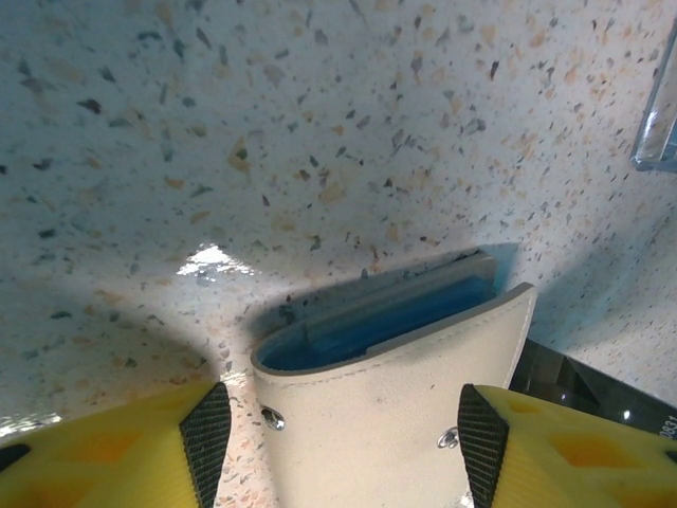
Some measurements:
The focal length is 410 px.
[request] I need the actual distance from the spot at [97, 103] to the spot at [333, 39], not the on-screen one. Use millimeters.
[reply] 38 millimeters.
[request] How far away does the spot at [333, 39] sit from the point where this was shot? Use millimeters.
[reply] 69 millimeters.
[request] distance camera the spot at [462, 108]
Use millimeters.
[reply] 88 millimeters.
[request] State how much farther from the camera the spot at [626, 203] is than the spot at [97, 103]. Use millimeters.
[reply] 80 millimeters.
